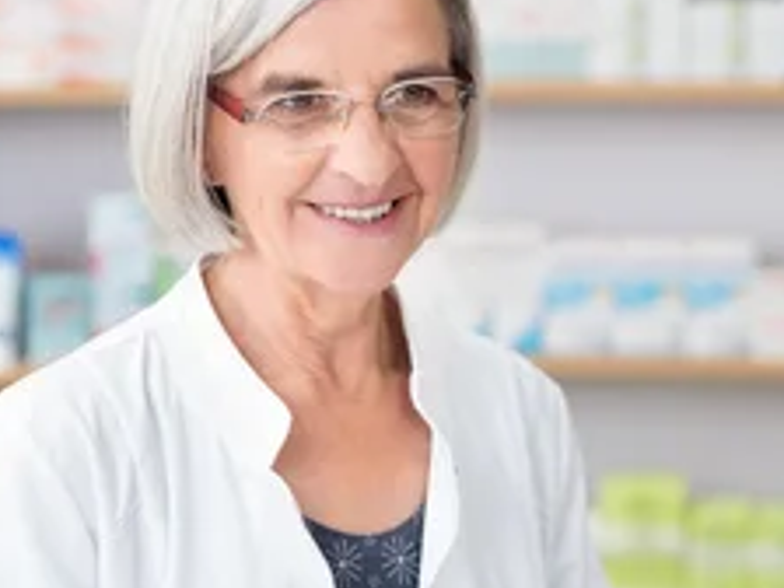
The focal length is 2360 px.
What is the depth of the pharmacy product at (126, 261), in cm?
408.2
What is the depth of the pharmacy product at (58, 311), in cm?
410.2
